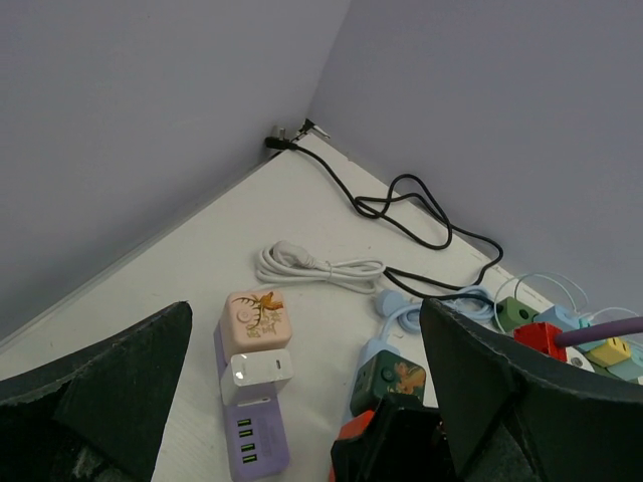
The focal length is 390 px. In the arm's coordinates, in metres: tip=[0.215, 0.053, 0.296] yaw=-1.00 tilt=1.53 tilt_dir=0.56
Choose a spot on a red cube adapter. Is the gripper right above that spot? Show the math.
Red cube adapter: pixel (537, 335)
Spot straight below the gripper: (209, 458)
Gap right in the image ≈ 0.132 m
Gap up in the image ≈ 0.016 m
Image right, in the arm's axes = (cos(yaw), sin(yaw)) = (cos(-1.00), sin(-1.00)) = (0.540, -0.841)
Image up, in the arm's axes = (-sin(yaw), cos(yaw)) = (0.841, 0.540)
Move = gap right · image right + gap up · image up = 0.132 · (0.540, -0.841) + 0.016 · (0.841, 0.540) = (0.085, -0.102) m
Target = tip + move = (0.215, 0.053) + (0.085, -0.102) = (0.300, -0.049) m
Length of the move = √(0.085² + (-0.102)²) = 0.133 m
Lined up (within 0.02 m)? 0.133 ≥ 0.02, so no
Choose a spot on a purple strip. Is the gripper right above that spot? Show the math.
Purple strip: pixel (615, 330)
Spot straight below the gripper: (209, 458)
Gap right in the image ≈ 0.139 m
Gap up in the image ≈ 0.004 m
Image right, in the arm's axes = (cos(yaw), sin(yaw)) = (cos(-1.00), sin(-1.00)) = (0.540, -0.841)
Image up, in the arm's axes = (-sin(yaw), cos(yaw)) = (0.841, 0.540)
Move = gap right · image right + gap up · image up = 0.139 · (0.540, -0.841) + 0.004 · (0.841, 0.540) = (0.078, -0.115) m
Target = tip + move = (0.215, 0.053) + (0.078, -0.115) = (0.293, -0.062) m
Length of the move = √(0.078² + (-0.115)²) = 0.139 m
Lined up (within 0.02 m)? 0.139 ≥ 0.02, so no
